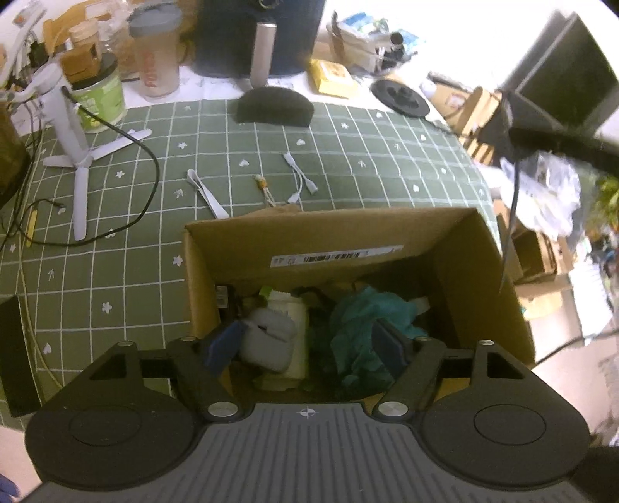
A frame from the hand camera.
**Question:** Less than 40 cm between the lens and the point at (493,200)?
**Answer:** No

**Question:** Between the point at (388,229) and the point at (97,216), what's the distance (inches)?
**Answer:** 14 in

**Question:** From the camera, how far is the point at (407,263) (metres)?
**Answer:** 0.33 m

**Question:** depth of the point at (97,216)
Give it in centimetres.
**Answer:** 31 cm

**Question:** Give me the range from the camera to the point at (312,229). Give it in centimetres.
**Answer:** 21 cm

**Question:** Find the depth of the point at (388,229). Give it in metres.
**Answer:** 0.23 m

